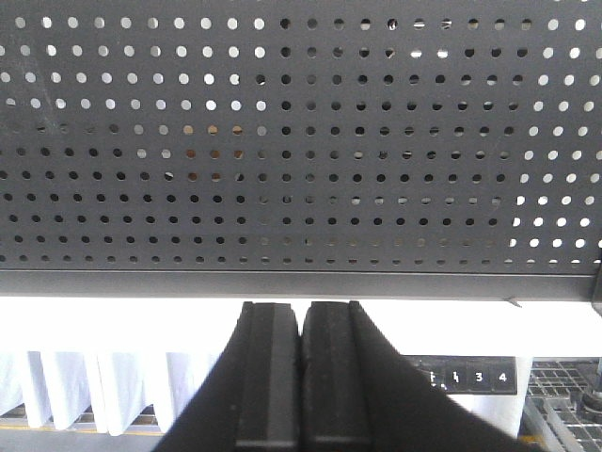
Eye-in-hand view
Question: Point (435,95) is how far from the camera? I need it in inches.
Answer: roughly 11.5 in

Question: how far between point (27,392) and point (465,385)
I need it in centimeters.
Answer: roughly 125.5 cm

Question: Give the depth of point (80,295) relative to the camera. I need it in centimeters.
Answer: roughly 35.4 cm

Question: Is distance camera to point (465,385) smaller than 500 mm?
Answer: yes

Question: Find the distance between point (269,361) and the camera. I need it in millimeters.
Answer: roughly 86 mm

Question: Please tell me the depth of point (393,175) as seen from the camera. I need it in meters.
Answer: roughly 0.313 m

